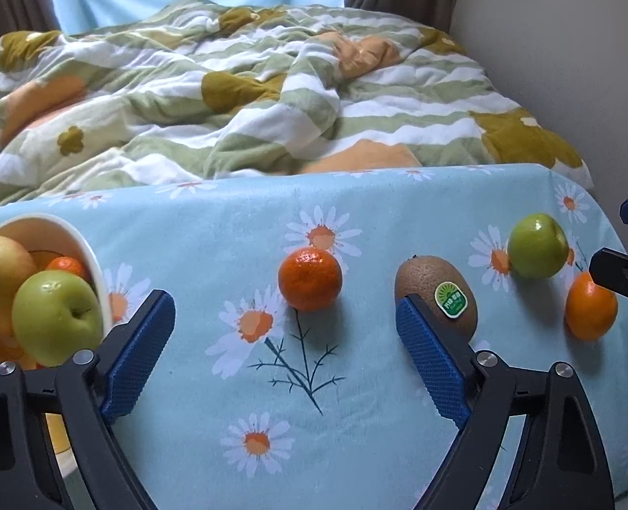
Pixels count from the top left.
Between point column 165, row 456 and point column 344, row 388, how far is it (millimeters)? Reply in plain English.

As the crow flies, point column 344, row 388 to point column 165, row 456 is 115 mm.

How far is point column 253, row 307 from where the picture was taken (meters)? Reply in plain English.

Measured from the camera, point column 253, row 307 is 0.188 m away.

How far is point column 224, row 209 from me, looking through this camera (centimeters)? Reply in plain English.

In this image, the depth of point column 224, row 209 is roughly 21.8 cm.

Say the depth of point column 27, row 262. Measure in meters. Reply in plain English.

The camera is separated from point column 27, row 262 by 0.142 m.

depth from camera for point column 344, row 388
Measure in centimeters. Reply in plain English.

The depth of point column 344, row 388 is 17.0 cm.

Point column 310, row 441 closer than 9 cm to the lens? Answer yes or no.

no

